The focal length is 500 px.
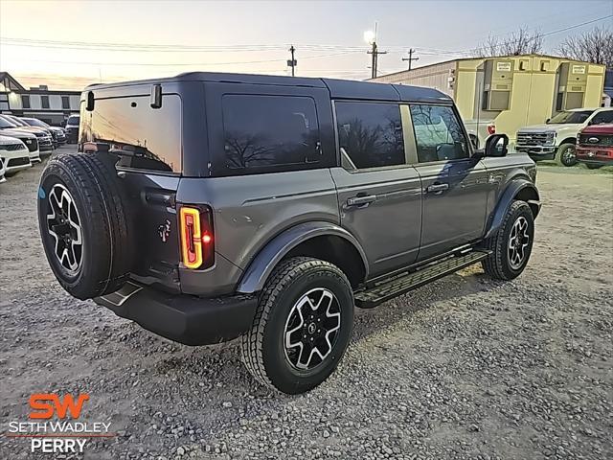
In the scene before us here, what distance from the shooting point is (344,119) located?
3398mm

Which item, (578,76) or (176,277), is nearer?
(176,277)

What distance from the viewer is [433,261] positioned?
4.30m

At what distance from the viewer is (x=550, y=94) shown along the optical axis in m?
20.3

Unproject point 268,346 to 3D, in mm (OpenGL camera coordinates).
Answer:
(-212, -653, -2828)

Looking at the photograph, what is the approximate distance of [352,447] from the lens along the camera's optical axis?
2582 millimetres

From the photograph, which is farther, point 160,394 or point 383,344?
point 383,344

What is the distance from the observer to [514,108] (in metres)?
19.7

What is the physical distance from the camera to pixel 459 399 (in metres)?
3.00

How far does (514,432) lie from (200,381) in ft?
6.06

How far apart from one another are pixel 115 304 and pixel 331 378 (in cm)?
142

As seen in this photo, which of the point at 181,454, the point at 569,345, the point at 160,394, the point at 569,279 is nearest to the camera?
the point at 181,454

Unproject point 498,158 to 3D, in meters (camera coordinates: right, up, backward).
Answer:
(1.83, 0.68, -4.81)

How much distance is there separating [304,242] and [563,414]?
69.9 inches

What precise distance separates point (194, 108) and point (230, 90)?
0.83 feet

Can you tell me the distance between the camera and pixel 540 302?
14.8 feet

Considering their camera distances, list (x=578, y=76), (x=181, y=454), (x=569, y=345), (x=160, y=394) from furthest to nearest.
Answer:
(x=578, y=76) → (x=569, y=345) → (x=160, y=394) → (x=181, y=454)

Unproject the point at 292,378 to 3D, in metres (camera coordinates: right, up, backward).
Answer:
(-0.08, -0.87, -2.97)

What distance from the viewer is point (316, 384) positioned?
10.2 feet

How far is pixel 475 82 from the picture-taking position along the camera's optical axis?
1938 centimetres

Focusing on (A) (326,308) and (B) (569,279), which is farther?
(B) (569,279)

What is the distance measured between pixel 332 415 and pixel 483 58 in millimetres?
19162

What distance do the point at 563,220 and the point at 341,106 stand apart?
20.0ft
